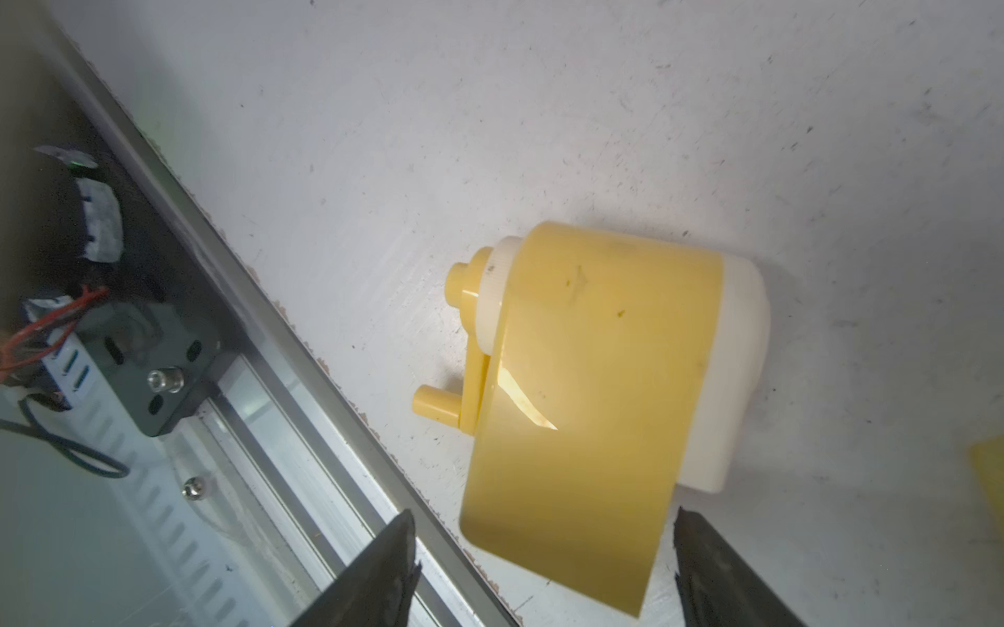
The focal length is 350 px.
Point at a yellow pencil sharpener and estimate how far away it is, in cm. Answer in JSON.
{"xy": [597, 391], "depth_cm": 8.0}
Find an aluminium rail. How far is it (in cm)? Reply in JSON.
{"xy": [291, 360], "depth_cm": 15.7}
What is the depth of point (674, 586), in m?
0.12
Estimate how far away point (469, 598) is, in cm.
14.0
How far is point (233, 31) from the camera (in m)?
0.16
